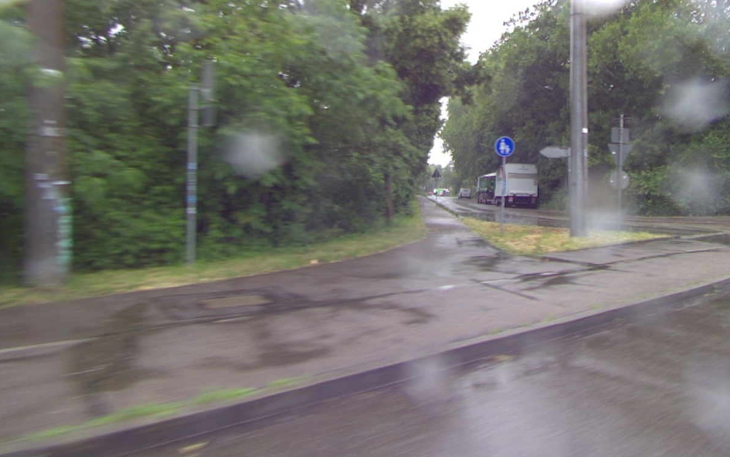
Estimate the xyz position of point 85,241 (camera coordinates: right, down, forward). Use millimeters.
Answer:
(-4345, 182, 9840)

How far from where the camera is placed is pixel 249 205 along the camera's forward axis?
12784 mm

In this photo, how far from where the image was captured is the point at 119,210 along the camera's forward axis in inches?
389

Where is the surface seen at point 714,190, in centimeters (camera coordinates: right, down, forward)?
(1880, -190, 3105)

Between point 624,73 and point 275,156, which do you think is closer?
point 275,156

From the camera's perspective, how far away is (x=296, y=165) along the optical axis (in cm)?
1264

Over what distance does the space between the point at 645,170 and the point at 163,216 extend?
2972 centimetres

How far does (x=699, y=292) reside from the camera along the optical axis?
8252mm

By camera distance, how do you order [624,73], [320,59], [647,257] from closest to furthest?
[647,257] < [320,59] < [624,73]

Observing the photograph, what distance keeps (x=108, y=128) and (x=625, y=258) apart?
9603 millimetres

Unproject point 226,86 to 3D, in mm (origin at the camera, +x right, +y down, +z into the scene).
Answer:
(-2391, -2365, 10536)

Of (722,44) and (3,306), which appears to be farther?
(722,44)

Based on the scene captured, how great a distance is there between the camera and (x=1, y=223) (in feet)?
30.1

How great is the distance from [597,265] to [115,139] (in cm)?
854

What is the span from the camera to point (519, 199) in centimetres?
4964

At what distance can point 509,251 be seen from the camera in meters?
13.6

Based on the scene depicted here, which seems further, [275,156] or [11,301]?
[275,156]

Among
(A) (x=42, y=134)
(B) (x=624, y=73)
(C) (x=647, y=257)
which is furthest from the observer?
(B) (x=624, y=73)

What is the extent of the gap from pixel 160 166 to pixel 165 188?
0.45 m

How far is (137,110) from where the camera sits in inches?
437

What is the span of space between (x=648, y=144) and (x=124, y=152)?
104 feet

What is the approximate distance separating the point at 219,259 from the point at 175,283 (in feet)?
7.38

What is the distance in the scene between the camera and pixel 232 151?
1078 cm
